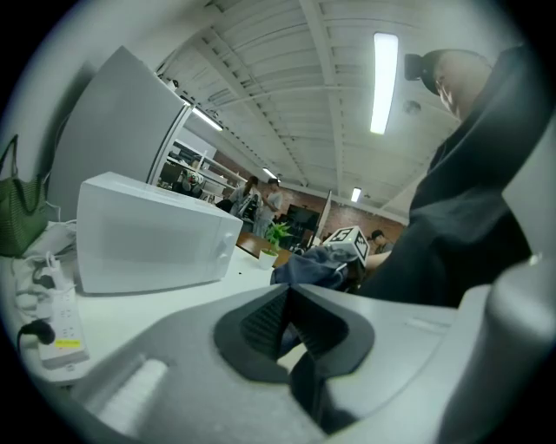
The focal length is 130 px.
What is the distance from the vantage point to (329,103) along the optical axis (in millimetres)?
1352

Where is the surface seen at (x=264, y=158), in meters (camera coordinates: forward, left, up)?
(4.283, 0.634, 2.161)

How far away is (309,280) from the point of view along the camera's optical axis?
0.18 metres

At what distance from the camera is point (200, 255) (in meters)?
0.36

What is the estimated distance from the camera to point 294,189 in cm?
457.5

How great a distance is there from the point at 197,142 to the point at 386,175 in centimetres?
539.5

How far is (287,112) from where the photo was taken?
6.630ft

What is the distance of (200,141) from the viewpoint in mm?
3431

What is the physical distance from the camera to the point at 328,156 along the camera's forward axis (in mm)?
2942

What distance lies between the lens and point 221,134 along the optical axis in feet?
10.27

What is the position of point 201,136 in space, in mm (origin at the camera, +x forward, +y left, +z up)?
(2979, 2298, 2366)

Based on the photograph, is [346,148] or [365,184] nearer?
[346,148]

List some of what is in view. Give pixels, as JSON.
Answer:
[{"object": "power strip", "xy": [56, 334]}]

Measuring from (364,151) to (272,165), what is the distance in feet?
9.92

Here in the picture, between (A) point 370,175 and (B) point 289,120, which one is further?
(A) point 370,175

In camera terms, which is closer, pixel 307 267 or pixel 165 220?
pixel 307 267

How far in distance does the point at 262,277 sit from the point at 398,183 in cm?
368.4

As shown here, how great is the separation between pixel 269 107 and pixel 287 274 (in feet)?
9.43
